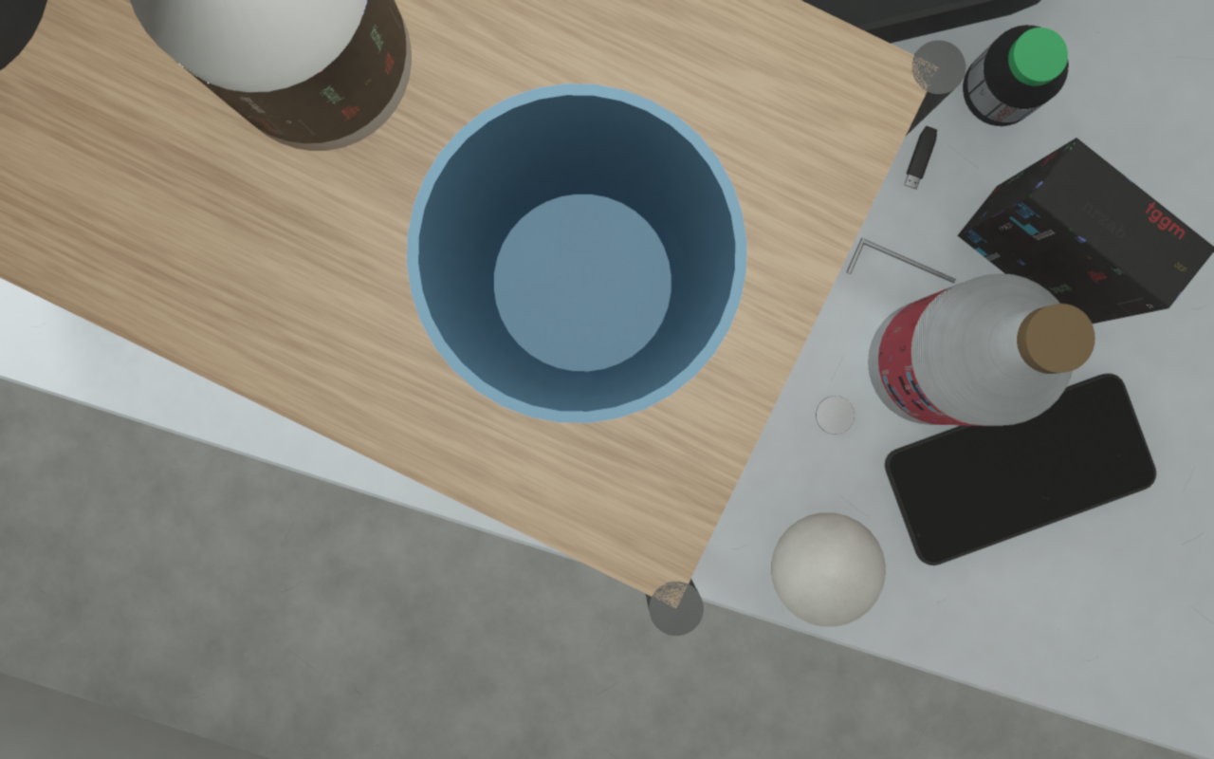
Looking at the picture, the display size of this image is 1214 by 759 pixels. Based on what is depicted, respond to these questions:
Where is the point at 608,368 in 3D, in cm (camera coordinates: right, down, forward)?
(0.0, -0.3, 53.9)

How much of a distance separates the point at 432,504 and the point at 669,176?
0.583 meters

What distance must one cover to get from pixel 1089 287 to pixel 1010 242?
2.18 inches

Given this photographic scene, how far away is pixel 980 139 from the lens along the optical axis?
1.046 m

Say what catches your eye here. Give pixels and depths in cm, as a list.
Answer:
- ball (828,569): 97.3 cm
- cup (577,253): 54.3 cm

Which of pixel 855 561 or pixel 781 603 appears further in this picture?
pixel 781 603

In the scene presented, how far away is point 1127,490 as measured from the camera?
1.032 m

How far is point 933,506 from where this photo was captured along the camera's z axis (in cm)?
103.2

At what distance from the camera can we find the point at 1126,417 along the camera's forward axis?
40.68 inches

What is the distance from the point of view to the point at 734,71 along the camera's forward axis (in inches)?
21.60

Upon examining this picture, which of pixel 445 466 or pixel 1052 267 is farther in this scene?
pixel 1052 267

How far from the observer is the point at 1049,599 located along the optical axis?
1039 millimetres

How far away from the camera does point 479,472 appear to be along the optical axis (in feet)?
1.790

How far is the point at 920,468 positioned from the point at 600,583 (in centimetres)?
77.6

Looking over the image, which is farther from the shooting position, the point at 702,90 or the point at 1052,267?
the point at 1052,267

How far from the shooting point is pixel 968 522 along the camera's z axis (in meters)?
1.032

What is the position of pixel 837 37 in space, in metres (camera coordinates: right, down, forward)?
(0.074, -0.109, 0.549)

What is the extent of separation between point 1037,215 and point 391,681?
1.063m
